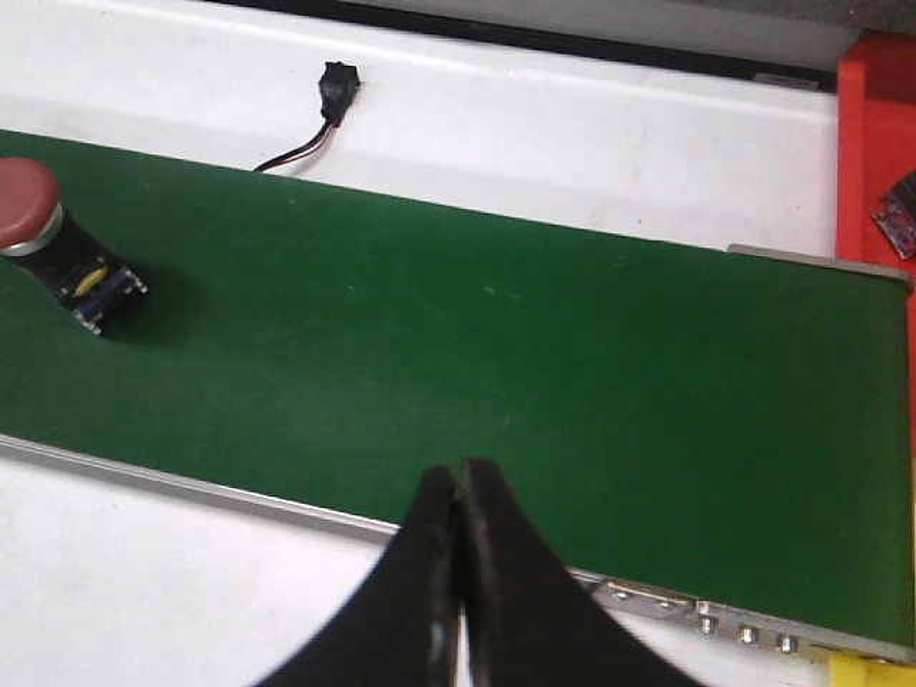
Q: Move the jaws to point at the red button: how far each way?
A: 15.3 cm to the left / 2.7 cm up
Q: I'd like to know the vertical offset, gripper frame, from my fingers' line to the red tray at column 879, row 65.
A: 6.9 cm up
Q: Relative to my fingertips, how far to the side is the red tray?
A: 23.8 cm to the right
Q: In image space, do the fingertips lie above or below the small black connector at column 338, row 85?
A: below
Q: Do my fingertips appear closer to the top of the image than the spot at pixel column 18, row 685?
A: yes
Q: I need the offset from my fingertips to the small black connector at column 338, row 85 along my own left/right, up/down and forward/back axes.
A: 7.7 cm to the left / 5.8 cm up / 36.4 cm forward
